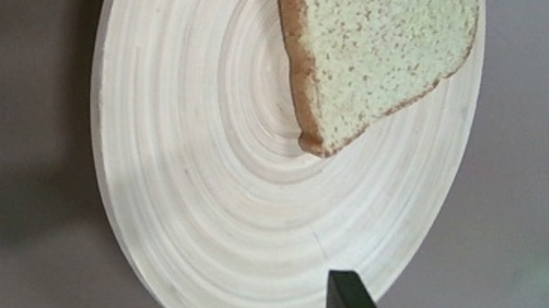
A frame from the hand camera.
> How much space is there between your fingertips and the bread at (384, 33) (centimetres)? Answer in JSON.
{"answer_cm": 23.7}
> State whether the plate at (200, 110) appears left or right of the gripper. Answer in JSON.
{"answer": "right"}
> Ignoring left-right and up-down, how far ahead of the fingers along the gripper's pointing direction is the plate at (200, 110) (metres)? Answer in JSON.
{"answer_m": 0.129}
